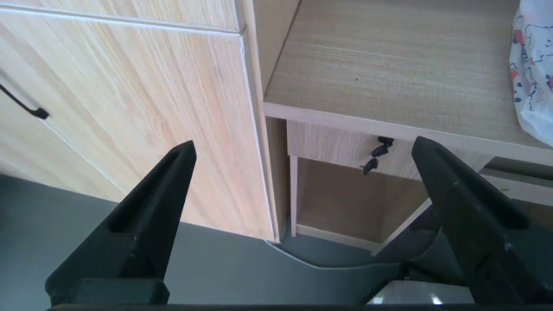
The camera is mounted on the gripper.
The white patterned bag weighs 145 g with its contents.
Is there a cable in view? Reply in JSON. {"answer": "yes"}
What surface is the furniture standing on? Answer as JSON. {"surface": "grey floor"}
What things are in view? There is a light wood cabinet, a wooden desk-like unit with an open shelf, a white patterned bag and two black gripper fingers.
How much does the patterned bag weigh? The patterned bag weighs 145 g with its contents.
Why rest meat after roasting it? Resting lets the juices settle back into the meat so that fewer run out when it is cut.
How long would a straight line from the cabinet at (130, 103) to pixel (320, 171) be in mm? Format: JSON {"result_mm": 650}
depth from camera for the cabinet at (130, 103)
I need it in mm. Format: JSON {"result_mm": 432}
